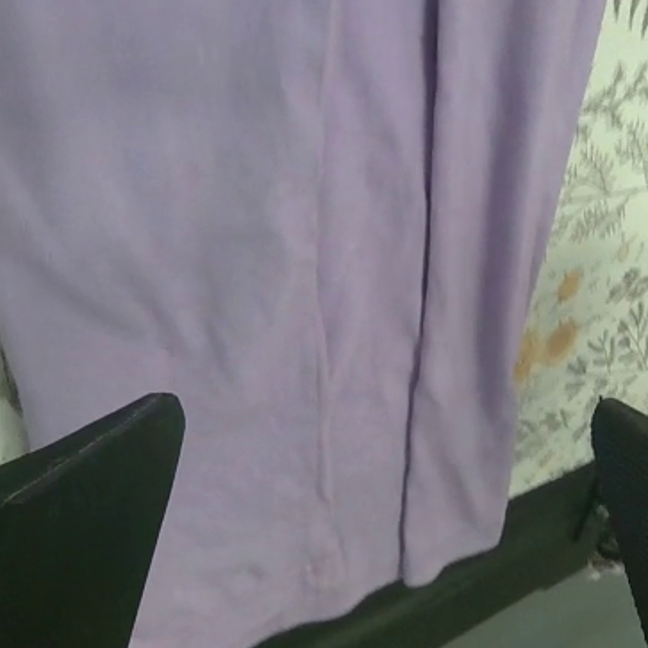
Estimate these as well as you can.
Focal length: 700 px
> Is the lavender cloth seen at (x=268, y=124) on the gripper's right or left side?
Left, no doubt.
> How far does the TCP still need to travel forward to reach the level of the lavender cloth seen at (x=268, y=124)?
Still 4.4 in.
